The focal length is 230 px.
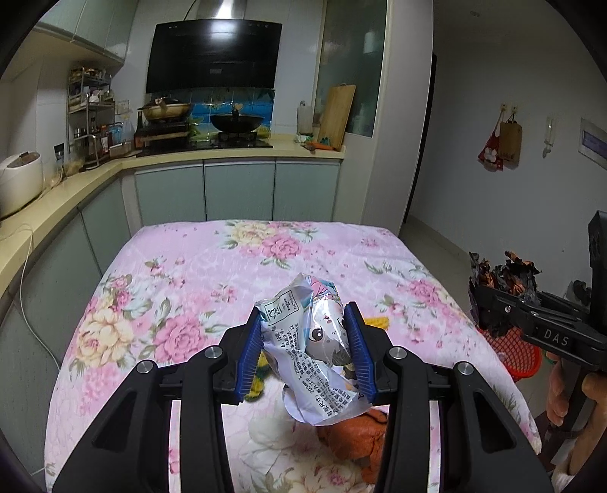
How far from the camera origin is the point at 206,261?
1.311ft

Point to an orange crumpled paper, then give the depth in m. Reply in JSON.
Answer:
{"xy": [360, 440], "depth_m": 0.139}

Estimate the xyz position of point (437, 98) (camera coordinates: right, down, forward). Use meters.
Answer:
(1.396, -1.583, 1.730)

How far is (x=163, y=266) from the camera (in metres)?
0.36

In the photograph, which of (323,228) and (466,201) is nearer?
(323,228)

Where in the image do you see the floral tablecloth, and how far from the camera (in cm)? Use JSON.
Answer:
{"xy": [190, 273], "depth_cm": 36.5}

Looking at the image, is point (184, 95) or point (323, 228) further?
point (184, 95)

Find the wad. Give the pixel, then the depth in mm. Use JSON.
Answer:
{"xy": [501, 277], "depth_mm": 144}

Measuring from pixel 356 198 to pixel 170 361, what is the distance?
44.34 inches

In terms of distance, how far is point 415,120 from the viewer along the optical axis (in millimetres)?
952

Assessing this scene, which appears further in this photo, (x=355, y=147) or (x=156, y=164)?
(x=355, y=147)

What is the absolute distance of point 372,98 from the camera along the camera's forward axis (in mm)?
913

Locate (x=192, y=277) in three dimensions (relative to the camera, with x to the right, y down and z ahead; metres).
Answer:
(-0.184, 0.043, 0.358)

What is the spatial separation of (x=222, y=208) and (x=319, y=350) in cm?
116.0

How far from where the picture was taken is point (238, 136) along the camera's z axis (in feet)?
4.03

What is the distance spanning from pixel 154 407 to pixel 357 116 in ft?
4.28

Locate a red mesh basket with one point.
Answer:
(520, 353)

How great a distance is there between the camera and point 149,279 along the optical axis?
33.2 centimetres

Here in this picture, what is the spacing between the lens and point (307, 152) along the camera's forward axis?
1.15 m

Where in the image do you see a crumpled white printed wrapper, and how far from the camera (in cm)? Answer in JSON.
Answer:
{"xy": [309, 341], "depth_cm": 9.4}

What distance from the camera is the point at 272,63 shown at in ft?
3.74

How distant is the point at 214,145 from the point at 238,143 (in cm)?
14.0
